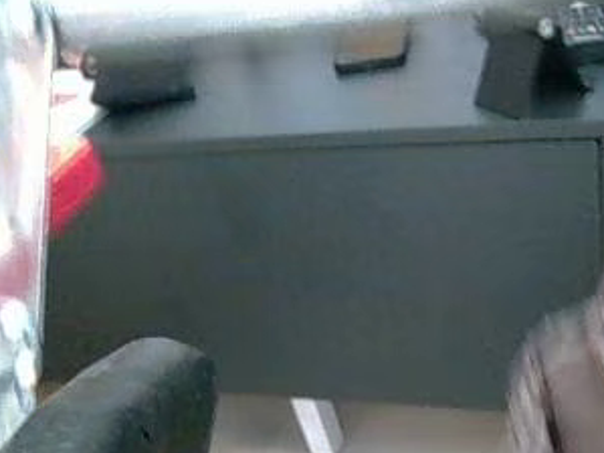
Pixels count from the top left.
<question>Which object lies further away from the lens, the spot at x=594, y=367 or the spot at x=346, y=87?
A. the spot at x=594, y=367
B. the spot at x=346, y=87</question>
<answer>B.</answer>
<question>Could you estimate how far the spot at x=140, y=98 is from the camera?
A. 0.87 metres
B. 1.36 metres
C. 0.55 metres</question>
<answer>A.</answer>
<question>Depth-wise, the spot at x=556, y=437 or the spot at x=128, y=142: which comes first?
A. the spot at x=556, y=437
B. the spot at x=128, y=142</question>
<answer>A.</answer>
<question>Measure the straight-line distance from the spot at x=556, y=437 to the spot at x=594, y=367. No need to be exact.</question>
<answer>0.01 metres</answer>
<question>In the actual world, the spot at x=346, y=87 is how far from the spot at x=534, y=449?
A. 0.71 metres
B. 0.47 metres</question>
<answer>A.</answer>
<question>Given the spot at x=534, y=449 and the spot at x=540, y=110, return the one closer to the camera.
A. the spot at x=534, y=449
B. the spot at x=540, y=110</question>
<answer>A.</answer>
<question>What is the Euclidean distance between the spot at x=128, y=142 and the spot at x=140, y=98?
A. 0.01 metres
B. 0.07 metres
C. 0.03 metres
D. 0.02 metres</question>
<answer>B.</answer>
